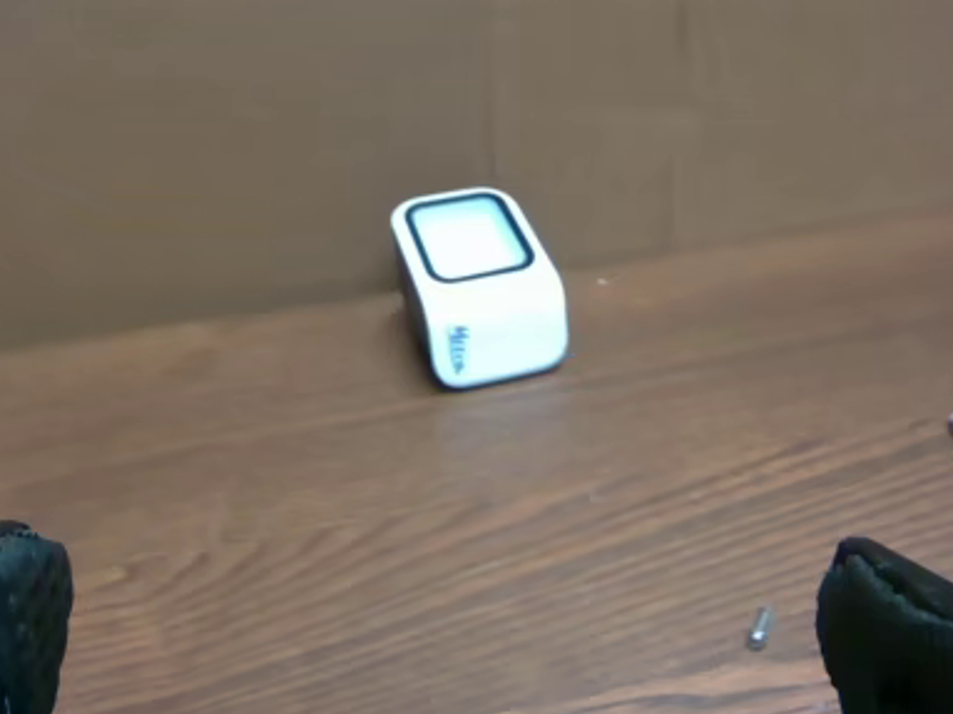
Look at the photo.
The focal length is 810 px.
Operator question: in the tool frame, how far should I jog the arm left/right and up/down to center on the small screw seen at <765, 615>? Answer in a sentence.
Go 14.2cm to the right and 20.4cm down.
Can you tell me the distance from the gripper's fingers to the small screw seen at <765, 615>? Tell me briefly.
Looks like 30.3cm.
